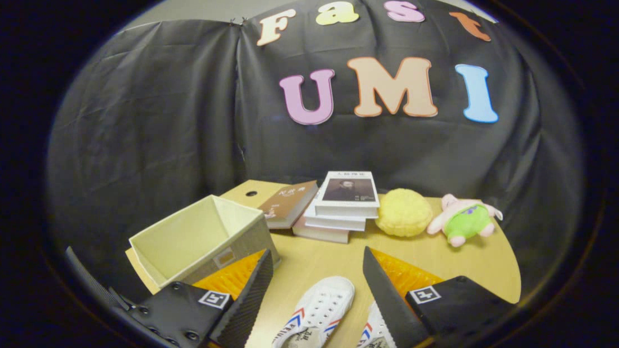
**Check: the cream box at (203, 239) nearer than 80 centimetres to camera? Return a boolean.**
true

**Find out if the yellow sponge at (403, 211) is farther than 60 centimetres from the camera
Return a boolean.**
false

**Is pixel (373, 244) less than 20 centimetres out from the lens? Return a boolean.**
false

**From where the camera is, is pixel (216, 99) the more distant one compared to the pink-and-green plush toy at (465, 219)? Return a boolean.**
true

